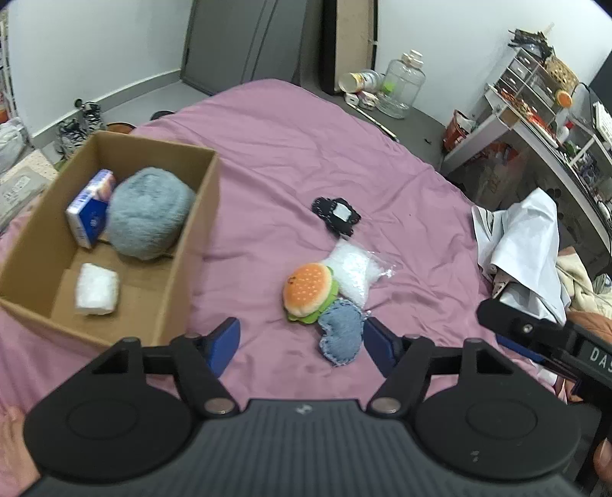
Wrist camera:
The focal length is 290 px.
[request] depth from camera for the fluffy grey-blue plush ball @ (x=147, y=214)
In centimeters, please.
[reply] Approximately 22.4 cm.
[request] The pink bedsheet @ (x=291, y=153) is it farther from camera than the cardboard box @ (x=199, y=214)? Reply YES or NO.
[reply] YES
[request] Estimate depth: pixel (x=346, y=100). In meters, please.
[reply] About 0.715 m.
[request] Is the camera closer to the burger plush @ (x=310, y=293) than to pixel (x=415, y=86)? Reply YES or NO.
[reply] YES
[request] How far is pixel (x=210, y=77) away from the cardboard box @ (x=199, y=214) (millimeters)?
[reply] ~1432 mm
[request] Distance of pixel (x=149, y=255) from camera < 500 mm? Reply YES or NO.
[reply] YES
